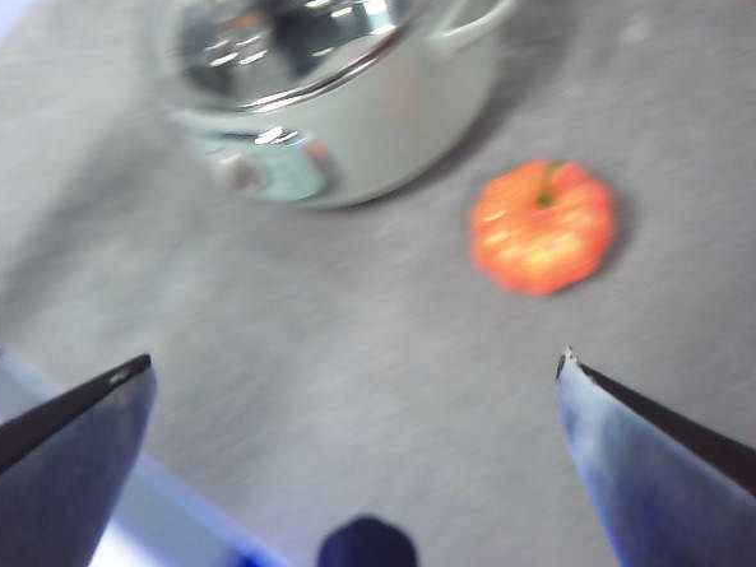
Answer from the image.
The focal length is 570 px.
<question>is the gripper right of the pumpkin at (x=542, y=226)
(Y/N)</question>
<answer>N</answer>
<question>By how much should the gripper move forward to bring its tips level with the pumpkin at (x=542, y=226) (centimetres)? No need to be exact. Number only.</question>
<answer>21</answer>
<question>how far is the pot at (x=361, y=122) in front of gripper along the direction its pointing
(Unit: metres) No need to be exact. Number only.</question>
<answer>0.25</answer>
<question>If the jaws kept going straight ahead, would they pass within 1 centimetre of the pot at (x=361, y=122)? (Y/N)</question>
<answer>N</answer>
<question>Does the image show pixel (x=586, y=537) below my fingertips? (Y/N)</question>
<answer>Y</answer>
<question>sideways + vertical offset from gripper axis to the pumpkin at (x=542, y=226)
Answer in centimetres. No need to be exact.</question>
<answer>right: 11, then down: 3</answer>
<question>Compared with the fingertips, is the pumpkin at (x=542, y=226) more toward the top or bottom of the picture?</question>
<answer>top</answer>
